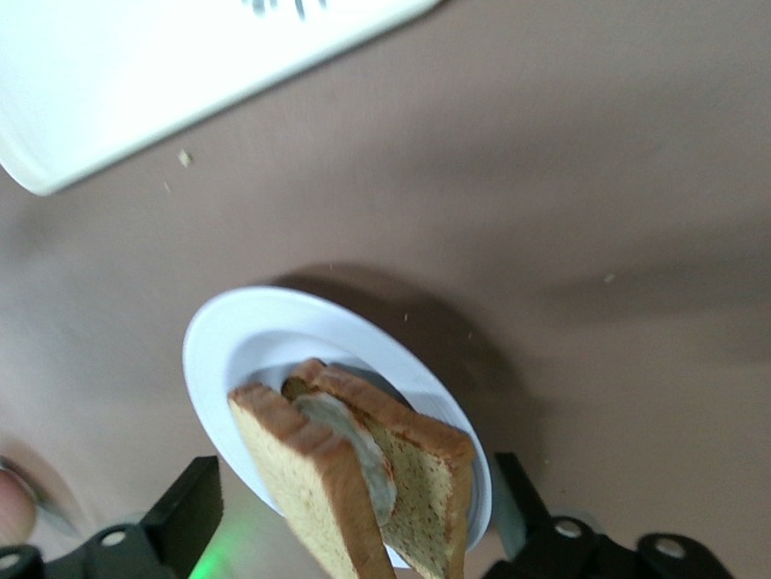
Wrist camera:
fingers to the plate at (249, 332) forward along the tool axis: 4.6 inches.
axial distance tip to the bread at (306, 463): 1.3 inches.
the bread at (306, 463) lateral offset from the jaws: Left 0.9 inches.
